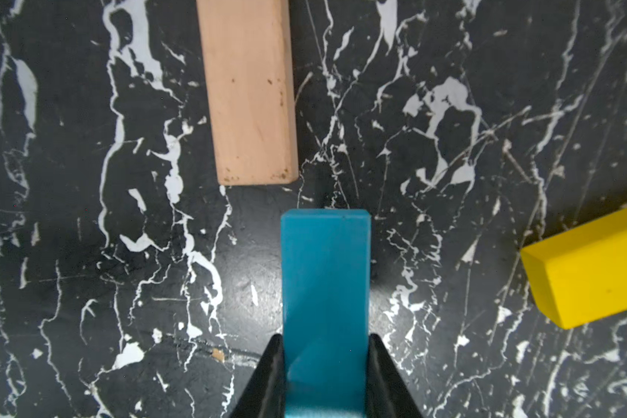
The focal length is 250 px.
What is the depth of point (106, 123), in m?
0.11
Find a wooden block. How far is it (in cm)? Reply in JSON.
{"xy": [243, 12], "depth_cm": 8.7}
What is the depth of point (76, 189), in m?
0.12
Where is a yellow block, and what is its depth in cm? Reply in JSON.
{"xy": [618, 263], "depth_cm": 9.3}
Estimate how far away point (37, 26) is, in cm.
10.7
